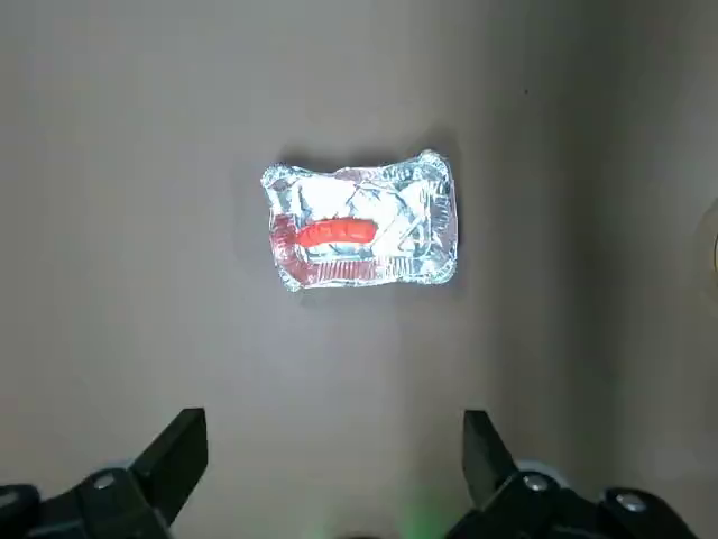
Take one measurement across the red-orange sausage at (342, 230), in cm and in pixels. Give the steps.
Real size ~ 10.3 cm
Edge pixels: (297, 235), (376, 228)
Size in pixels = sqrt((376 - 297)**2 + (235 - 228)**2) = 79 px
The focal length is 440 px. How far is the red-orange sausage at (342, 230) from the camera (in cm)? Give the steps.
Distance from the camera = focal length * real size / size in pixels = 440 * 10.3 / 79 = 57.4 cm
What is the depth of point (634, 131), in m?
0.52
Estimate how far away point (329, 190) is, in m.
0.56
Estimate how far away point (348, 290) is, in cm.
58.8
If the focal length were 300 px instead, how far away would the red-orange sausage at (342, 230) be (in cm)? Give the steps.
Distance from the camera = focal length * real size / size in pixels = 300 * 10.3 / 79 = 39.1 cm
